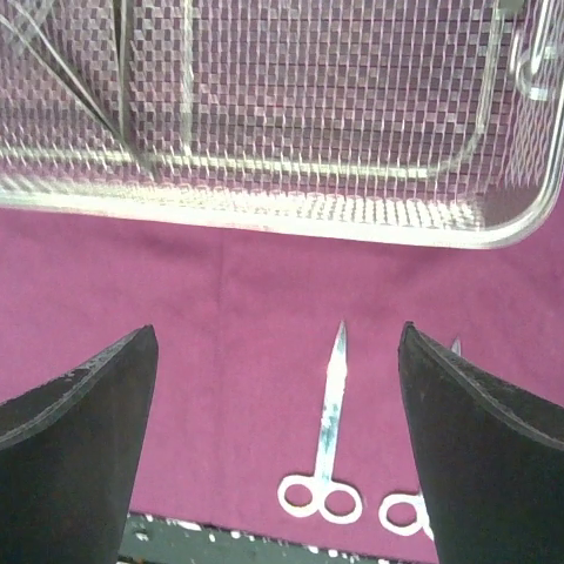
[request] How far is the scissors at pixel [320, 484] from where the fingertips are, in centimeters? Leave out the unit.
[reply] 20.8
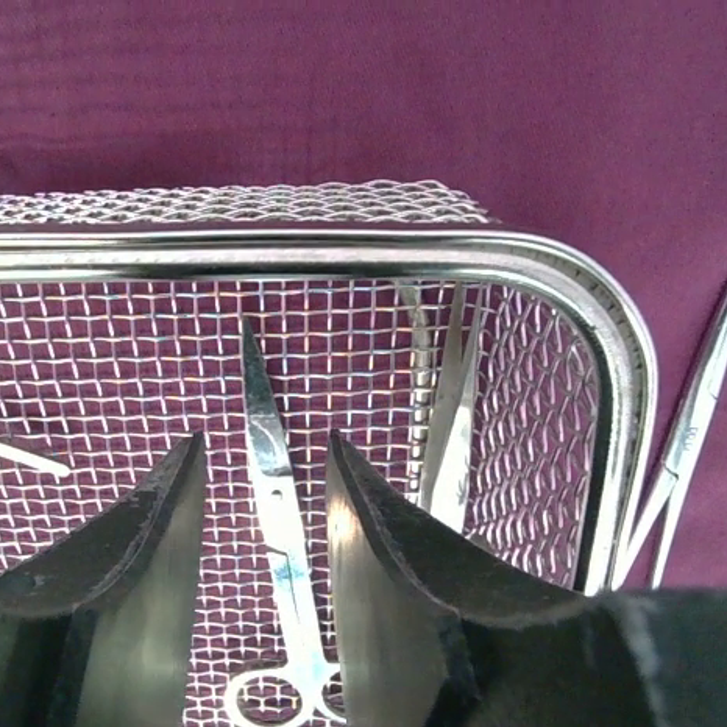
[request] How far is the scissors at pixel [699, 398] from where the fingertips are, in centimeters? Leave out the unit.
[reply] 10.8
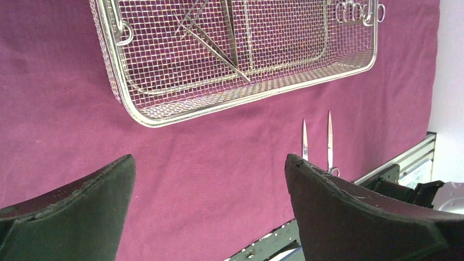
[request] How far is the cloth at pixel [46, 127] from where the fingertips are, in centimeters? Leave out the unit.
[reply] 15.8
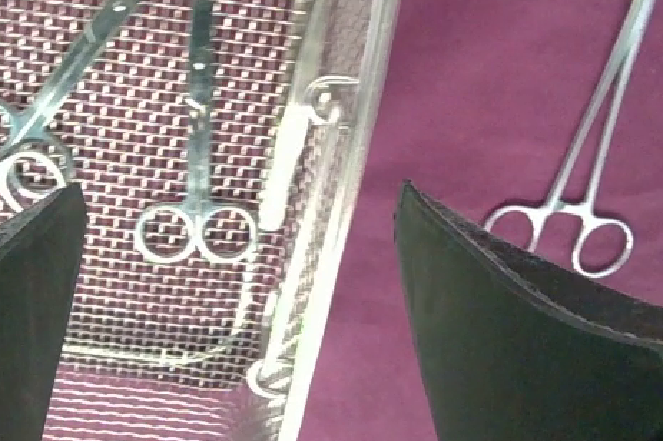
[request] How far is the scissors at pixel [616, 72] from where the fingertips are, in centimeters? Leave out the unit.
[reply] 20.2
